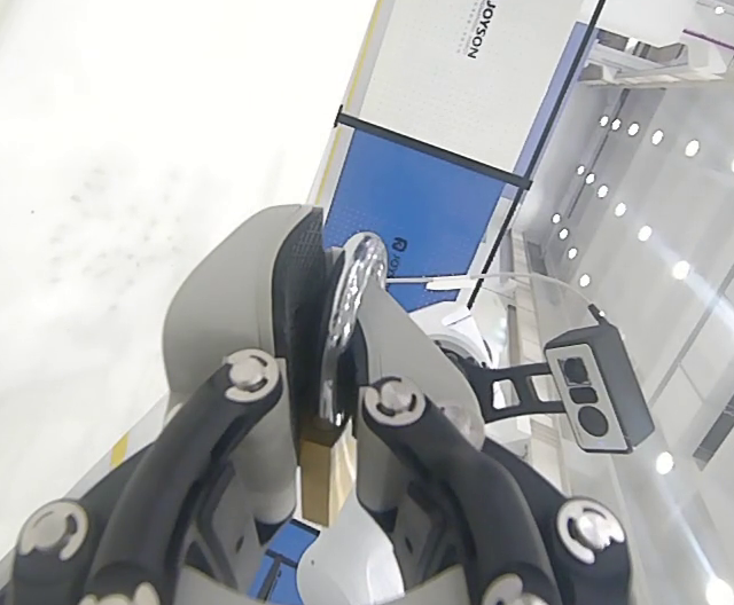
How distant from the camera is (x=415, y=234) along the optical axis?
323.5 cm

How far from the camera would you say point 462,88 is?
2.860 m

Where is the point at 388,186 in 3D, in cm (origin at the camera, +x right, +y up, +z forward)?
(12.4, 67.6, 316.9)

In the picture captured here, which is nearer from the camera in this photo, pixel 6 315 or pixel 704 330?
pixel 6 315

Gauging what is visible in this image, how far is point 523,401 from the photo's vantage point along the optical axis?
0.381 m

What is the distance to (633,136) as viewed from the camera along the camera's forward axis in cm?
1056.8

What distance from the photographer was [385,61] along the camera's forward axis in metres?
2.908

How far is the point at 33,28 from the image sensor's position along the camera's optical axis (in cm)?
17.9

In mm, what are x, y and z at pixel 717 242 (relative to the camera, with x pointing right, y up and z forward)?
(5768, 988, 9147)

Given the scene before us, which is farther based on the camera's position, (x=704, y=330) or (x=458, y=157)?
(x=704, y=330)

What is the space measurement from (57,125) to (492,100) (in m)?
2.923

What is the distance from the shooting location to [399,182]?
10.316 ft

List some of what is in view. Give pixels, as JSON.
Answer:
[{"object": "silver shackle", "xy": [354, 291]}]

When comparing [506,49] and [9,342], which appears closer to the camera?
[9,342]

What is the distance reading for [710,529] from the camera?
7.868 meters

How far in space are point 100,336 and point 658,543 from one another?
9025mm

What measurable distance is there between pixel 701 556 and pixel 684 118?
7458 mm

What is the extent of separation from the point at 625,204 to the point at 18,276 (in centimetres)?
1193.8
